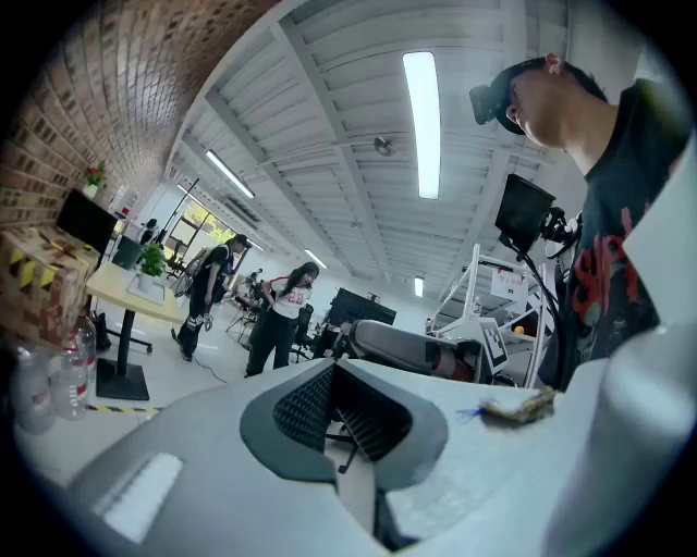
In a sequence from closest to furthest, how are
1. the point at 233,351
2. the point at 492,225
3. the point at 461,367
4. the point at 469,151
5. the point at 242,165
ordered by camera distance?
the point at 461,367 → the point at 469,151 → the point at 492,225 → the point at 233,351 → the point at 242,165

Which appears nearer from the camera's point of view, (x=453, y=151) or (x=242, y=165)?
(x=453, y=151)

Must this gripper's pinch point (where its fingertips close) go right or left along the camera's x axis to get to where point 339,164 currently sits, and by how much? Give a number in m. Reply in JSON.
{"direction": "left", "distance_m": 0.166}

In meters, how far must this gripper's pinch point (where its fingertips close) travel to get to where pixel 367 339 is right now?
0.018

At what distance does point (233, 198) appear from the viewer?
13.191 feet

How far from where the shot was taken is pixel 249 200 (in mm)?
3680

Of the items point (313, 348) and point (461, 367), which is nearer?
point (461, 367)

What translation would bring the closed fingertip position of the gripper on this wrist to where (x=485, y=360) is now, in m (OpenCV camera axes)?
(0.121, 0.027, 0.011)

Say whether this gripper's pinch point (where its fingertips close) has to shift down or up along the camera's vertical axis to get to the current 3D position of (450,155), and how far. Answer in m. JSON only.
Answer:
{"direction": "up", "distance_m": 1.281}

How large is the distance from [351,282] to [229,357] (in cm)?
379.9

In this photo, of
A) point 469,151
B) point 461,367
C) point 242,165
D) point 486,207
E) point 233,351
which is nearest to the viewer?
point 461,367

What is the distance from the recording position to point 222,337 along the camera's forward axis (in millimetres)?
2315

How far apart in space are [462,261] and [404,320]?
2433 millimetres

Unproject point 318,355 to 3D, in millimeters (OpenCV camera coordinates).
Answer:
(-673, 1639, 3207)

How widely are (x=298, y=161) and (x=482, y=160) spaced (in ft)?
7.873

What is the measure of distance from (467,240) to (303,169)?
2.770 metres

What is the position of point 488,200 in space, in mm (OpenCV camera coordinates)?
(1469, -818, 1356)

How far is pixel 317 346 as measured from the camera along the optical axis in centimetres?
322.9

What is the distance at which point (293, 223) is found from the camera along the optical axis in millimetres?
4235

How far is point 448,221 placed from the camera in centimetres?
209.5

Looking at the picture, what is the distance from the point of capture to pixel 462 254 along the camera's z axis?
7.987ft

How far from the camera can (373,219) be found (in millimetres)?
2679

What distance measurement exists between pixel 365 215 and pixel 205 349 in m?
3.054

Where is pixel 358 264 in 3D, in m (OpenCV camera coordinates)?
(0.247, -0.374, 5.011)

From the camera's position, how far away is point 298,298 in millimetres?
1759

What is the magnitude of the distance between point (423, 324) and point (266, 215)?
5.436m

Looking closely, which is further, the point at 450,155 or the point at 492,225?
the point at 492,225
